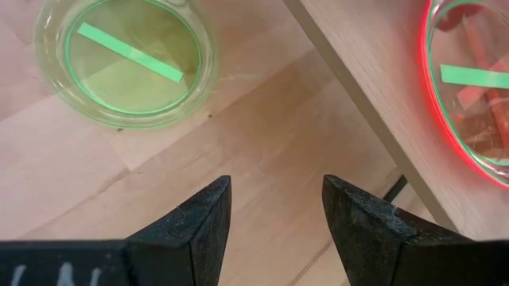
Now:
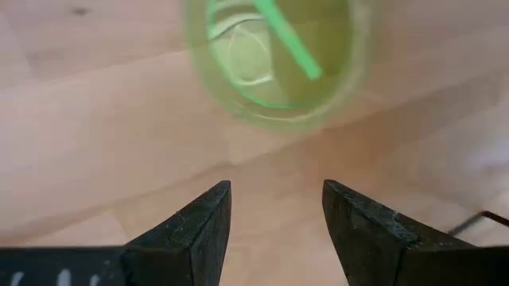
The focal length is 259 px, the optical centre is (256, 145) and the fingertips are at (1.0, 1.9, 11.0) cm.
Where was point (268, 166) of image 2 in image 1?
[166, 161]
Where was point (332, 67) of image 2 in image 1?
[192, 67]
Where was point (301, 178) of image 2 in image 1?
[205, 162]
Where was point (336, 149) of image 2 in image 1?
[230, 129]
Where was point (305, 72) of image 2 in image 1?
[168, 78]
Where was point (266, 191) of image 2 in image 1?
[175, 185]
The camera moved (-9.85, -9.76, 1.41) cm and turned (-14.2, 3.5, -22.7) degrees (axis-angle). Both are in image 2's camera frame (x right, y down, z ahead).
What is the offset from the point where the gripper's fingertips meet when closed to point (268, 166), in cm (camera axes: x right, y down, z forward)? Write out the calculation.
Match in image 1: (166, 161)
Lens distortion: small
Corrected for the turn = (166, 161) rotated by (14.2, -3.5, 22.7) degrees = (159, 56)
Parallax in y = 56 - 166 = -110 px
Pixels from centre = 56 - 145 = -89 px
Depth = (focal length * move down - pixels from centre * move ahead) / parallax = (259 * (-9.76) - (-89) * 1.41) / (-110) = (-2527.84 - (-125.49)) / (-110) = -2402.35 / (-110) = 21.8 cm
Right of the camera = (x - centre x) * depth / focal length = (268 - 256) * 21.8 / 259 = 1.0 cm
Down from the camera = (y - centre y) * depth / focal length = (166 - 145) * 21.8 / 259 = 1.8 cm
From the fingertips = (right, down, depth) - fingertips = (1.0, 1.8, 21.8) - (1.0, 1.9, 11.0) = (0.0, -0.1, 10.8) cm
If I closed now, would that point be between the fingertips? no
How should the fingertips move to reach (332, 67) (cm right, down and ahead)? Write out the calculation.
Match in image 1: (192, 67)
Lens distortion: small
Corrected for the turn = (192, 67) rotated by (14.2, -3.5, 22.7) degrees = (220, -37)
Parallax in x = 220 - 332 = -112 px
Pixels from centre = 220 - 256 = -36 px
Depth = (focal length * move right - pixels from centre * move ahead) / parallax = (259 * (-9.85) - (-36) * 1.41) / (-112) = (-2551.15 - (-50.76)) / (-112) = -2500.39 / (-112) = 22.3 cm
Right of the camera = (x - centre x) * depth / focal length = (332 - 256) * 22.3 / 259 = 6.5 cm
Down from the camera = (y - centre y) * depth / focal length = (67 - 145) * 22.3 / 259 = -6.7 cm
From the fingertips = (right, down, depth) - fingertips = (6.5, -6.7, 22.3) - (1.0, 1.9, 11.0) = (5.5, -8.6, 11.3) cm
If I closed now, would that point be between the fingertips? no
